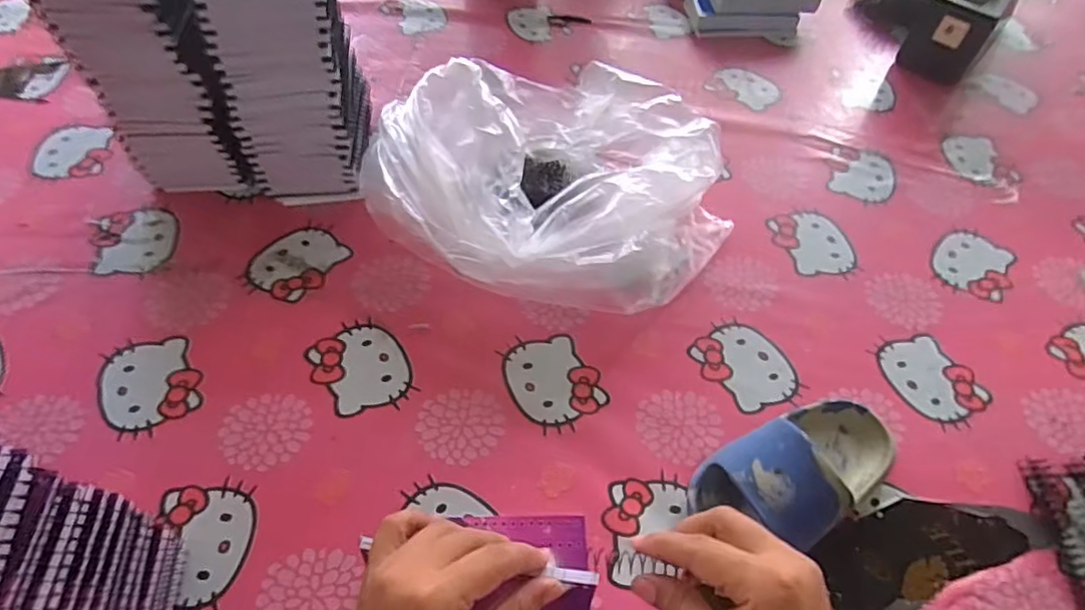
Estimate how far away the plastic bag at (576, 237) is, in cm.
56.6
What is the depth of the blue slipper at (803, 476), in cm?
44.9
